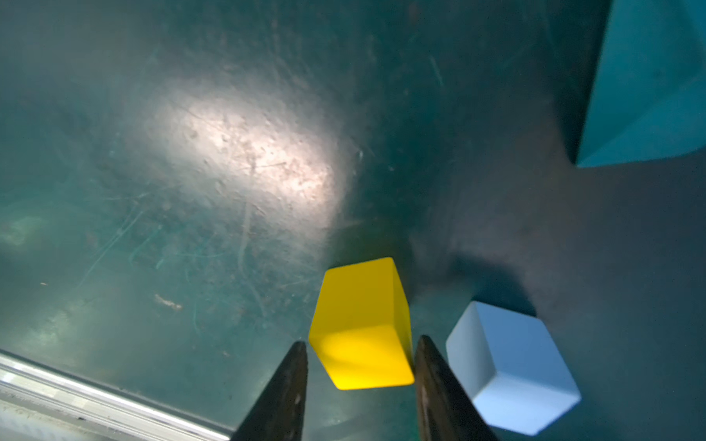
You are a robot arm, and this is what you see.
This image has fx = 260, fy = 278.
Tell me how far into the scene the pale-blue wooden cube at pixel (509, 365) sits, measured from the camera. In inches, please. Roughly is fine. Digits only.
4

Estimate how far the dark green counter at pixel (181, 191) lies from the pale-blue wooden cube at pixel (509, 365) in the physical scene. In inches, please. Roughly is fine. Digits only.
5

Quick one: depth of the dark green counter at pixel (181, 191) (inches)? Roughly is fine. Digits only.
4

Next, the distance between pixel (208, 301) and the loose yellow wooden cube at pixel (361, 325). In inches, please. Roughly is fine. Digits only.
4

